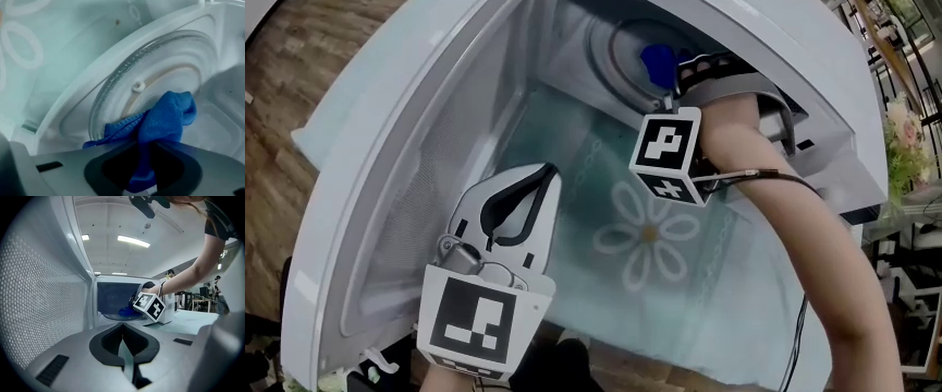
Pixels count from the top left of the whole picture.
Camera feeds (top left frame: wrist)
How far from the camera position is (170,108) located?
8.8 cm

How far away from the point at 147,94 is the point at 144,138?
0.166ft

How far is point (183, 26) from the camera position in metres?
0.056

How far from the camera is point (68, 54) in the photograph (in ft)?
0.285

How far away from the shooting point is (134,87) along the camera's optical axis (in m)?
0.086

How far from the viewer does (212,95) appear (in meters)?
0.161

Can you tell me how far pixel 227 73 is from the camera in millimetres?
101

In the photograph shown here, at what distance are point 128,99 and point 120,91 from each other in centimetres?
1.3

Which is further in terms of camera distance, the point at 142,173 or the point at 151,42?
the point at 142,173

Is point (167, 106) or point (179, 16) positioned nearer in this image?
point (179, 16)

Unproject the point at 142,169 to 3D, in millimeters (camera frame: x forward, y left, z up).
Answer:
(95, -21, -91)

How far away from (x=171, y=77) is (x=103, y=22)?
0.099 m

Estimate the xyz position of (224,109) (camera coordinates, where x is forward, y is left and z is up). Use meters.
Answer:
(0.144, -0.274, -0.036)

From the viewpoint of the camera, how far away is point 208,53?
82 mm

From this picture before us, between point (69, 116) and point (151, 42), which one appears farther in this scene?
point (69, 116)

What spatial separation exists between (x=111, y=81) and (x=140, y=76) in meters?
0.027

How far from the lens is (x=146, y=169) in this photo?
94 mm
